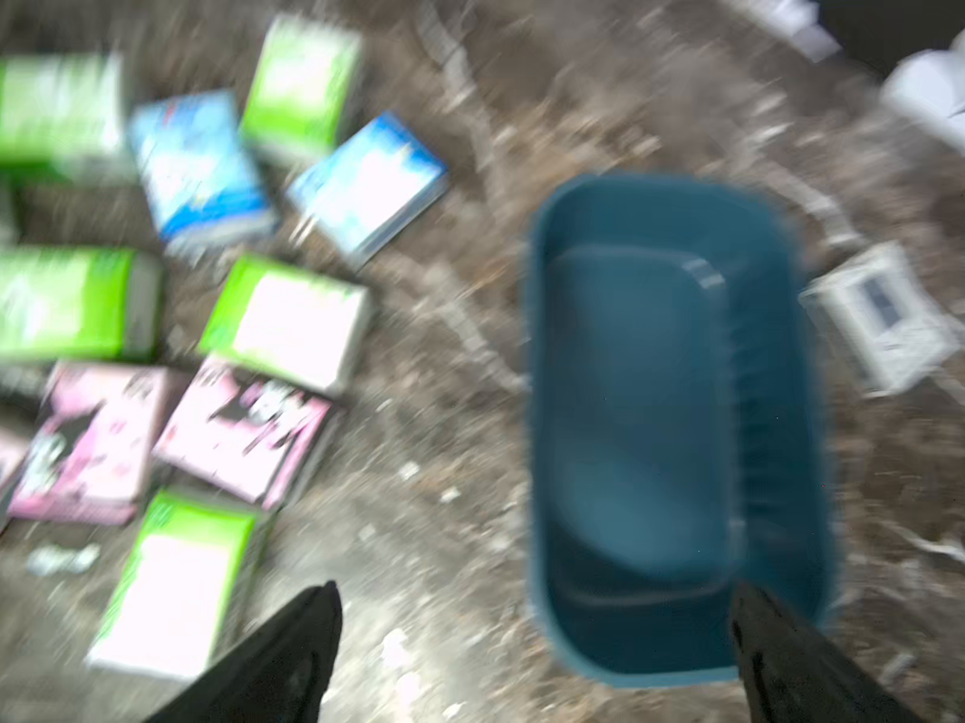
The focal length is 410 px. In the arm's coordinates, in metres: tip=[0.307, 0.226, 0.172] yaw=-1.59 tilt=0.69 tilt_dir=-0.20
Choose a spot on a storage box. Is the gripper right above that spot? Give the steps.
Storage box: at (645, 407)
Spot straight below the gripper: (495, 515)
Gap right in the picture ~ 0.100 m
Gap up in the picture ~ 0.064 m
Picture right, in the arm's axes = (cos(yaw), sin(yaw)) = (cos(-1.59), sin(-1.59)) = (-0.019, -1.000)
Picture up, in the arm's axes = (-sin(yaw), cos(yaw)) = (1.000, -0.019)
Move = gap right * picture right + gap up * picture up = 0.100 * (-0.019, -1.000) + 0.064 * (1.000, -0.019) = (0.062, -0.101) m
Target = tip + move = (0.307, 0.226) + (0.062, -0.101) = (0.369, 0.125) m
Distance to move = sqrt(0.062**2 + (-0.101)**2) = 0.119 m
Lined up (within 0.02 m)? 0.119 >= 0.02, so no
